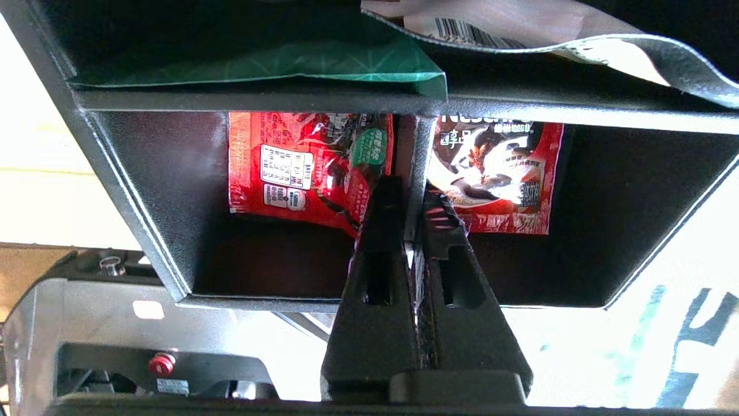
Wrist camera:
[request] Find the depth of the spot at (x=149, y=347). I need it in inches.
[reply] Looks like 17.4 inches.
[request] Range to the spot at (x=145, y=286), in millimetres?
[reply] The spot at (x=145, y=286) sits about 428 millimetres away.
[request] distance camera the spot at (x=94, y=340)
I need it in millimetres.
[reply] Around 445 millimetres.
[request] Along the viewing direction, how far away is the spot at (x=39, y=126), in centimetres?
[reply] Estimated at 29.9 centimetres.
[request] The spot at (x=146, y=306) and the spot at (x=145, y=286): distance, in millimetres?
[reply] 23 millimetres or so.
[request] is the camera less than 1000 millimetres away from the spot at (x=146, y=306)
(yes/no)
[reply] yes
